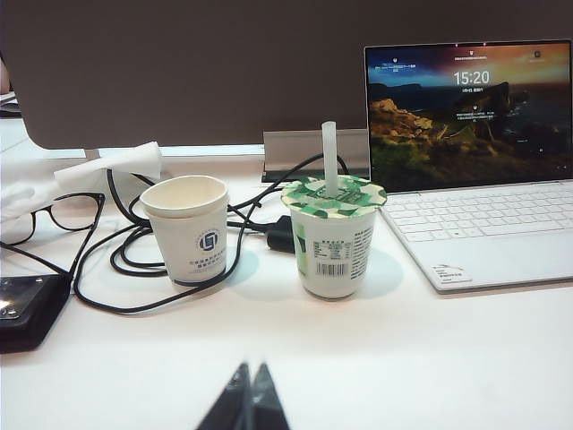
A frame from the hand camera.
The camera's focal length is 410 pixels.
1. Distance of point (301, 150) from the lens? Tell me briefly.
Around 0.697 m.
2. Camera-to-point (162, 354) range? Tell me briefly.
About 0.324 m.
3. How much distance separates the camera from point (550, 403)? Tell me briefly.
0.273 m from the camera.
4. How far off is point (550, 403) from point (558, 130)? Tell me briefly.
Best guess: 0.443 m.
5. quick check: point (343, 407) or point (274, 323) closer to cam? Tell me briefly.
Point (343, 407) is closer to the camera.
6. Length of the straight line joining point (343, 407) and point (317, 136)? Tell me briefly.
Somewhere around 0.488 m.
